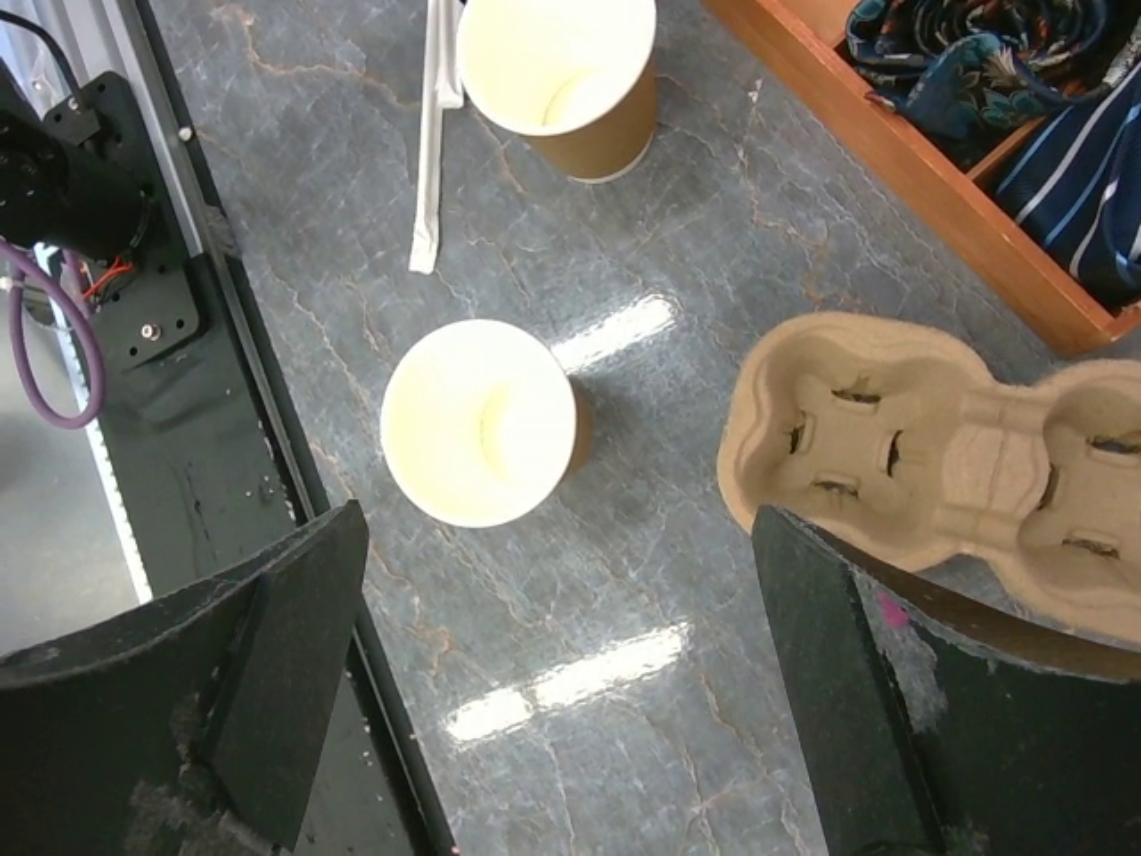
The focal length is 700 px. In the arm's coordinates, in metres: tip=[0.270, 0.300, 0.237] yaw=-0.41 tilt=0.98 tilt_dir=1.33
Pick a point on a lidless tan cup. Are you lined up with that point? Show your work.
Lidless tan cup: at (557, 70)
Spot straight below the gripper: (665, 506)
Gap right in the picture ≈ -0.051 m
Gap up in the picture ≈ 0.232 m
Picture right, in the arm's axes = (cos(yaw), sin(yaw)) = (cos(-0.41), sin(-0.41)) = (0.917, -0.399)
Picture up, in the arm's axes = (-sin(yaw), cos(yaw)) = (0.399, 0.917)
Move = gap right × picture right + gap up × picture up = -0.051 × (0.917, -0.399) + 0.232 × (0.399, 0.917) = (0.046, 0.233) m
Goal = tip + move = (0.270, 0.300) + (0.046, 0.233) = (0.316, 0.533) m
Distance to move = √(0.046² + 0.233²) = 0.237 m
Lined up (within 0.02 m)? 0.237 ≥ 0.02, so no
